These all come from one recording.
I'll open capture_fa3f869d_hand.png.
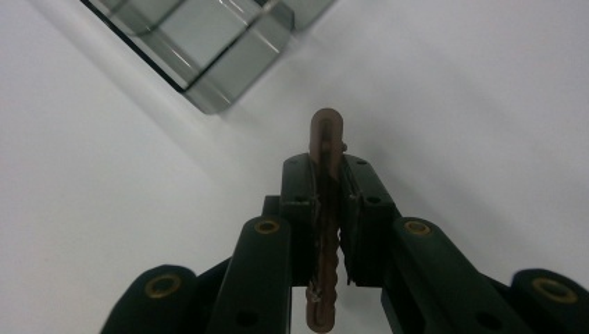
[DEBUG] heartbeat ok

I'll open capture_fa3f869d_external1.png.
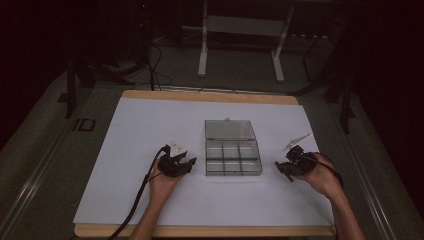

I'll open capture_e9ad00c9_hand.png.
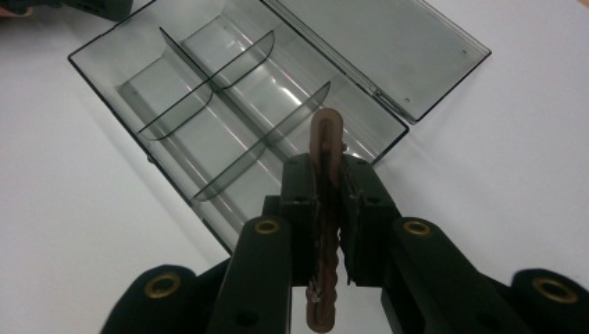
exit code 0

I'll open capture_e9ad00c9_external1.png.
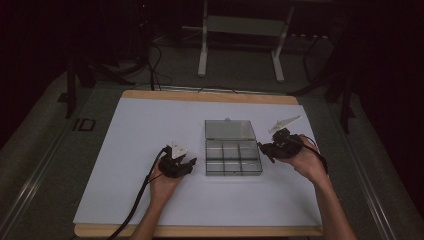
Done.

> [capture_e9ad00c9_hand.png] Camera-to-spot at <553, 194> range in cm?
Roughly 21.2 cm.
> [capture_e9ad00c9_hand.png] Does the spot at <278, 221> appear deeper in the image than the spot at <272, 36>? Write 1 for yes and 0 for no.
0
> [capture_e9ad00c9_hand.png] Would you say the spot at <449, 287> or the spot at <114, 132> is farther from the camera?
Probably the spot at <114, 132>.
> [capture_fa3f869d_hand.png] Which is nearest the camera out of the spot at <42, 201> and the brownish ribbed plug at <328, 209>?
The brownish ribbed plug at <328, 209> is closest.
